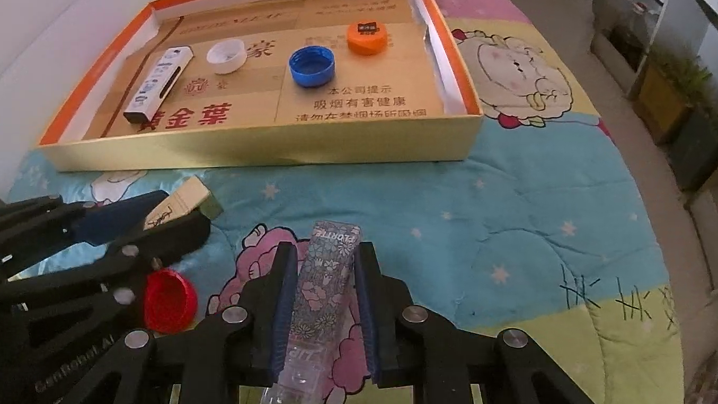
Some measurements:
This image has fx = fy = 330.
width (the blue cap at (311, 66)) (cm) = 3
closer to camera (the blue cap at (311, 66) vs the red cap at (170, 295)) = red cap
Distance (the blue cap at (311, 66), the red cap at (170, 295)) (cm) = 17
